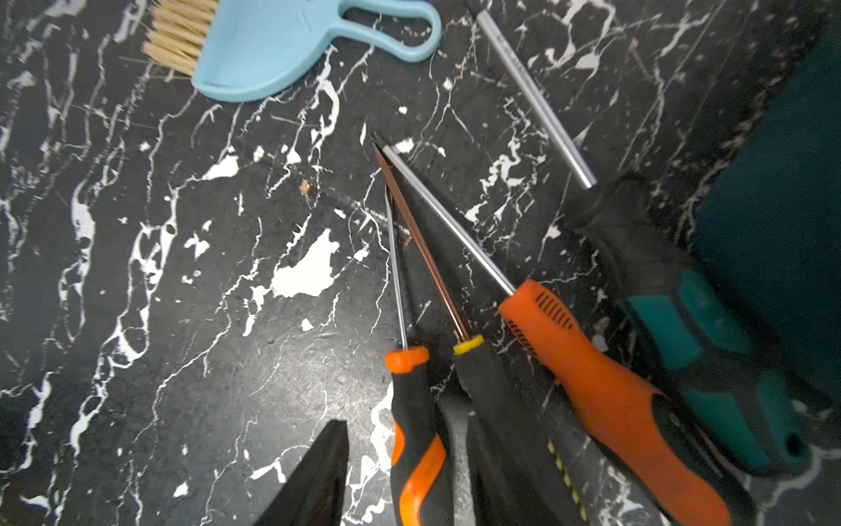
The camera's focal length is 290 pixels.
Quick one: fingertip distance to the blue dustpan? 19.5 centimetres
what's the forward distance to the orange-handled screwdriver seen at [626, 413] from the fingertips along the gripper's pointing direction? 0.7 centimetres
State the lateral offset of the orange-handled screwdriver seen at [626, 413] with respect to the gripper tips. 7.4 centimetres right
